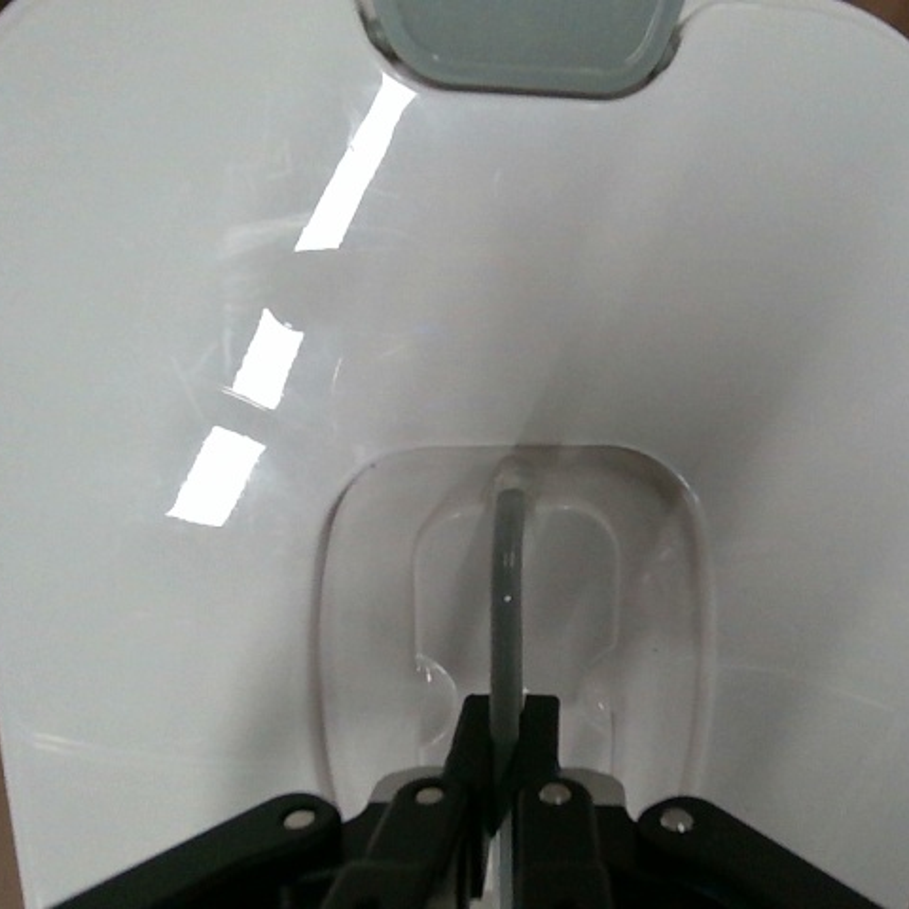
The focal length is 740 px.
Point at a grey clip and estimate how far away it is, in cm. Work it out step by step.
Pixel: (521, 44)
Edges: (379, 50), (673, 50)
Size in the image = 673 - 379 = 294 px
True size ≈ 6.7 cm
Depth = focal length · true size / size in the image = 740 · 6.7 / 294 = 16.9 cm
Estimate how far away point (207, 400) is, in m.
0.18
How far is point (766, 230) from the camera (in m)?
0.18
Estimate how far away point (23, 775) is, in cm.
17.7
